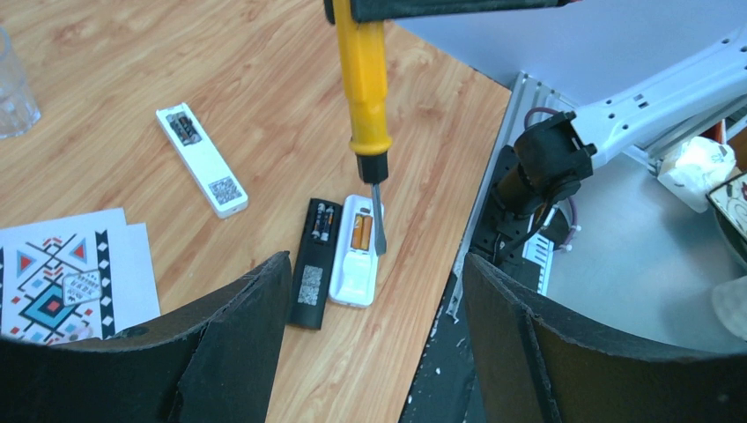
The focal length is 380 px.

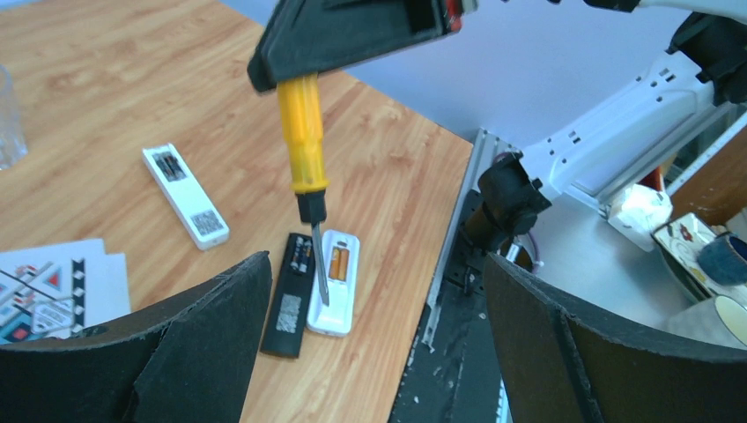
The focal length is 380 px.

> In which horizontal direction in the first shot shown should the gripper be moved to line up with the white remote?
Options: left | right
left
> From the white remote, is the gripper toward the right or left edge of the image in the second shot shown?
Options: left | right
right
